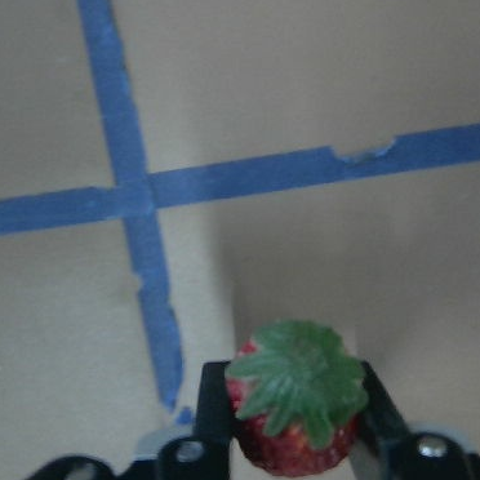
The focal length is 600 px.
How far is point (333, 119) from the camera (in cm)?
15.9
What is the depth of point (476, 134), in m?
0.157
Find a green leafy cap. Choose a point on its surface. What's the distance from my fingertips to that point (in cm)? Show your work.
Where the fingertips would meet: pixel (288, 399), depth ≈ 16.0 cm
Green leafy cap: pixel (300, 369), depth ≈ 12.9 cm
Forward = object depth − fingertip depth = 12.9 − 16.0 = -3.1 cm
Right of the fingertips ≈ 0.0 cm
Down from the fingertips ≈ -1.8 cm
Distance = √(forward² + right² + down²) = √((-3.1)² + 0.0² + (-1.8)²) = 3.6 cm
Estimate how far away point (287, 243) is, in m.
0.165
